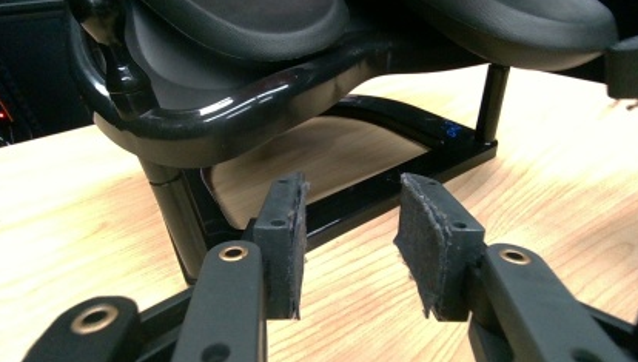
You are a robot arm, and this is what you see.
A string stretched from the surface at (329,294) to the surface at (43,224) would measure 236 millimetres.
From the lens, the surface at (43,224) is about 261 millimetres away.
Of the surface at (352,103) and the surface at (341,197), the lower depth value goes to the surface at (341,197).
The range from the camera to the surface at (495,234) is 214 millimetres.
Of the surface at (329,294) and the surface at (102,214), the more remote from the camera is the surface at (102,214).
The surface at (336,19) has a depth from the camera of 169 millimetres.
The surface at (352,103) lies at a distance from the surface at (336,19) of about 211 millimetres.
